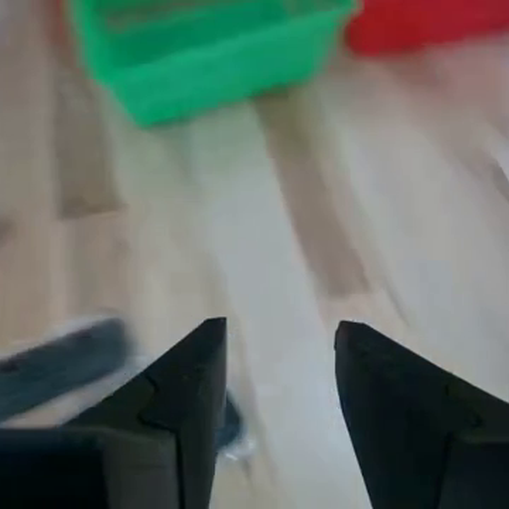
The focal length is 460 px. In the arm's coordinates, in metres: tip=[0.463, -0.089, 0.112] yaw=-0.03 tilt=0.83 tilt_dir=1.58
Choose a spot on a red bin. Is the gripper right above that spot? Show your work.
Red bin: at (396, 26)
Going straight down, the gripper lands at: (272, 411)
Offset right in the image ≈ 0.084 m
Offset up in the image ≈ 0.227 m
Image right, in the arm's axes = (cos(yaw), sin(yaw)) = (cos(-0.03), sin(-0.03)) = (1.000, -0.030)
Image up, in the arm's axes = (-sin(yaw), cos(yaw)) = (0.030, 1.000)
Move = offset right × image right + offset up × image up = 0.084 × (1.000, -0.030) + 0.227 × (0.030, 1.000) = (0.091, 0.224) m
Goal = tip + move = (0.463, -0.089) + (0.091, 0.224) = (0.554, 0.135) m
Length of the move = √(0.091² + 0.224²) = 0.242 m
Lined up (within 0.02 m)? 0.242 ≥ 0.02, so no
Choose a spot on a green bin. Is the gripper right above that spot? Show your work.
Green bin: at (183, 55)
Going straight down, the gripper lands at: (272, 411)
Offset right in the image ≈ -0.044 m
Offset up in the image ≈ 0.180 m
Image right, in the arm's axes = (cos(yaw), sin(yaw)) = (cos(-0.03), sin(-0.03)) = (1.000, -0.030)
Image up, in the arm's axes = (-sin(yaw), cos(yaw)) = (0.030, 1.000)
Move = offset right × image right + offset up × image up = -0.044 × (1.000, -0.030) + 0.180 × (0.030, 1.000) = (-0.039, 0.181) m
Goal = tip + move = (0.463, -0.089) + (-0.039, 0.181) = (0.424, 0.092) m
Length of the move = √((-0.039)² + 0.181²) = 0.185 m
Lined up (within 0.02 m)? 0.185 ≥ 0.02, so no
